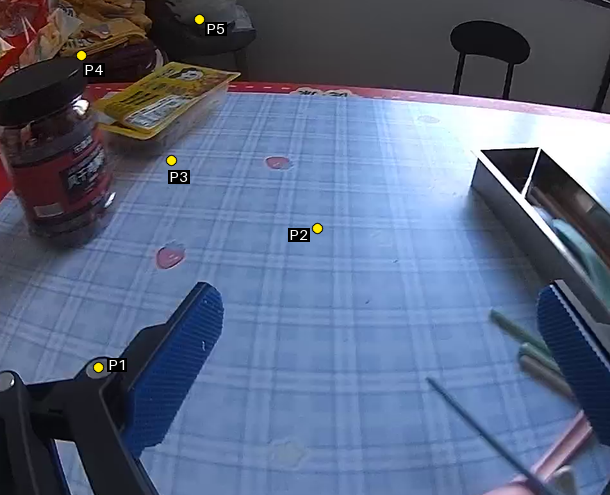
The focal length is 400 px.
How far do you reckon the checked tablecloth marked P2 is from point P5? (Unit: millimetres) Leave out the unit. 867
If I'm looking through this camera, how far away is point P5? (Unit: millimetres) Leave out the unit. 905
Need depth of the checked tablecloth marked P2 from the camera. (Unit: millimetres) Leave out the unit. 334
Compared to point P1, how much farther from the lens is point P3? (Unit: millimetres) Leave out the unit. 333
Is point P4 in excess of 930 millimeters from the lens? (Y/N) N
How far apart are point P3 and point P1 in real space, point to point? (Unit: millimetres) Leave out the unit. 367
